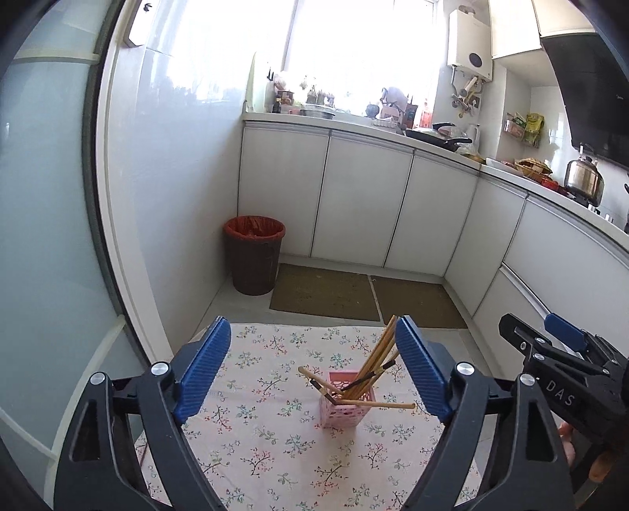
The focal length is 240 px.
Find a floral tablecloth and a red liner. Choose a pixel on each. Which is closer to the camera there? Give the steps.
Floral tablecloth: pixel (256, 444), depth ≈ 31.6 cm
Red liner: pixel (255, 227), depth ≈ 113.0 cm
Depths: 31.6 < 113.0
Closer: floral tablecloth
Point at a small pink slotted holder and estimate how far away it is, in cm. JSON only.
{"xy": [343, 409], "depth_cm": 32.2}
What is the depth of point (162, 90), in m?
0.369
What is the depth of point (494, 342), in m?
0.784
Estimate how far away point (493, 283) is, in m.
0.863
